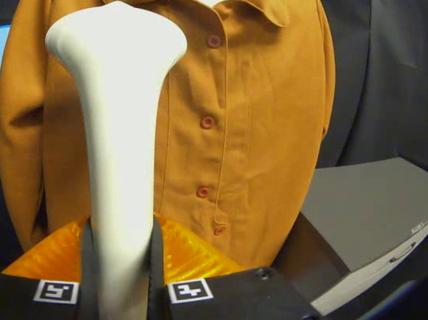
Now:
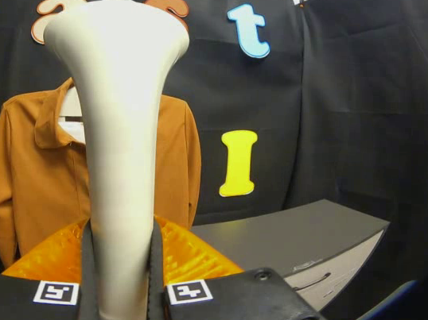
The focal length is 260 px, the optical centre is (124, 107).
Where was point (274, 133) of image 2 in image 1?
[345, 71]
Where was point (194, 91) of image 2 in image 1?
hidden
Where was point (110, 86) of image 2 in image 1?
moved
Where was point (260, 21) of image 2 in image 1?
out of view
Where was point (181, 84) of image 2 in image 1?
out of view
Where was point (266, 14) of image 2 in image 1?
out of view
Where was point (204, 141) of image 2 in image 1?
hidden
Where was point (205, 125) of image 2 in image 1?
hidden
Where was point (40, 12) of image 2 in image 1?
out of view
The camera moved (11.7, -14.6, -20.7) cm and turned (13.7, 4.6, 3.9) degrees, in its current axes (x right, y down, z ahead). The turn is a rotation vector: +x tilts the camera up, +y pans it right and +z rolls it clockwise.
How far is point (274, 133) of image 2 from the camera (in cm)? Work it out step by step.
Match in image 1: (345, 71)
Lens distortion: too large to triangulate
Depth ≈ 102.1 cm
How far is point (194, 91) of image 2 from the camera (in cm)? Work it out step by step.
Match in image 1: hidden, so can't triangulate
Depth ≈ 98.9 cm
